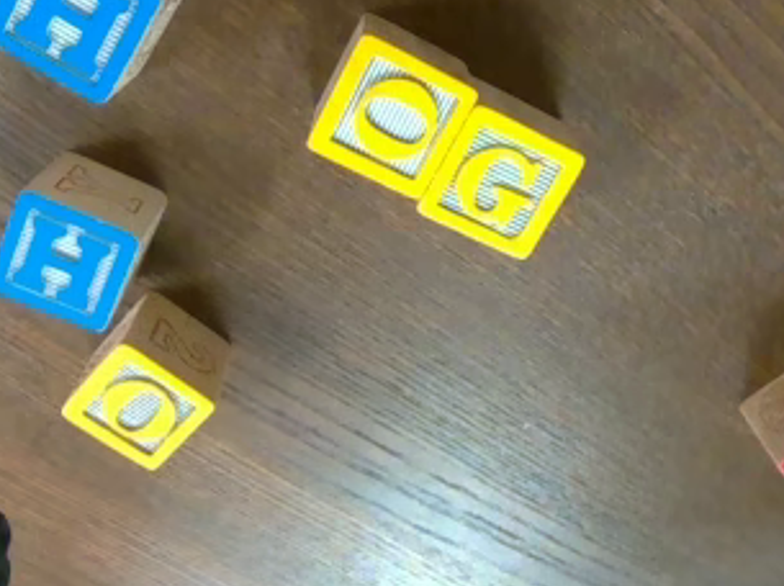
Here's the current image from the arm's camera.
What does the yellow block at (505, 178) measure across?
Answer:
3.1 centimetres.
